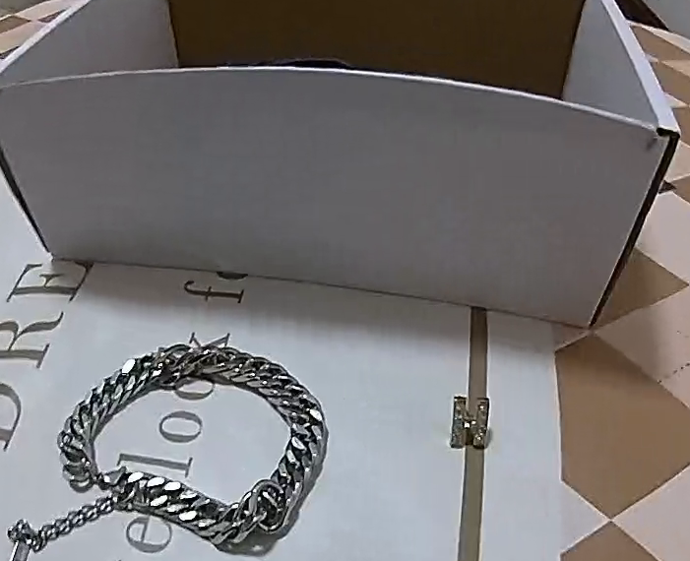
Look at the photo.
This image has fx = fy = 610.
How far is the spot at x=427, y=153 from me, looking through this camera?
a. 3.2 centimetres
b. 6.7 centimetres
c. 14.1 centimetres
c. 14.1 centimetres

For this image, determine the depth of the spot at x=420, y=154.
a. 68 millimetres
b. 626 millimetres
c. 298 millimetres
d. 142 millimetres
d. 142 millimetres

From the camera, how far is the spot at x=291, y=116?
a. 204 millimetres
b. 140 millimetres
b. 140 millimetres

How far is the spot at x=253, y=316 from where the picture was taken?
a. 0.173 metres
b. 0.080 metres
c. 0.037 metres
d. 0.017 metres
a. 0.173 metres

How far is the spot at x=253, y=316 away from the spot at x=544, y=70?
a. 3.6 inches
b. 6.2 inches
b. 6.2 inches

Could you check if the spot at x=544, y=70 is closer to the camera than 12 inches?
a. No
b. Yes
b. Yes

